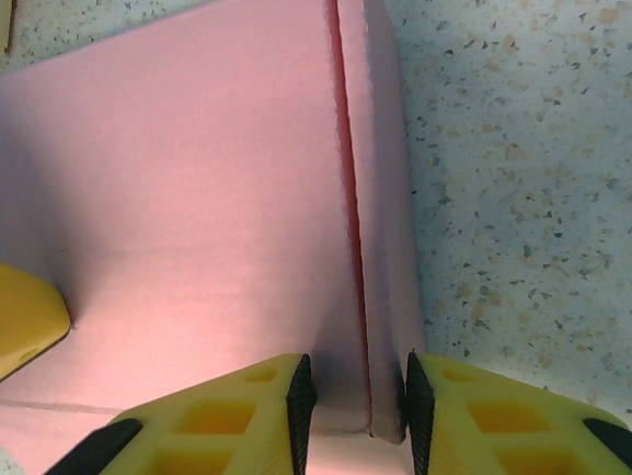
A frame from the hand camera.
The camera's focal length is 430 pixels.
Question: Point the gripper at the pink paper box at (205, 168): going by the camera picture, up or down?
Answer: Up.

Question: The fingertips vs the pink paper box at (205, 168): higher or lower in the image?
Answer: Lower.

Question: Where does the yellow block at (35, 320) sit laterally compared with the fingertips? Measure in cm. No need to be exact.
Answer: 8 cm left.

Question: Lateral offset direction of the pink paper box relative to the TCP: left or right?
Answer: Left.

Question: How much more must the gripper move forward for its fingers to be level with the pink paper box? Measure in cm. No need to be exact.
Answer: 3 cm.

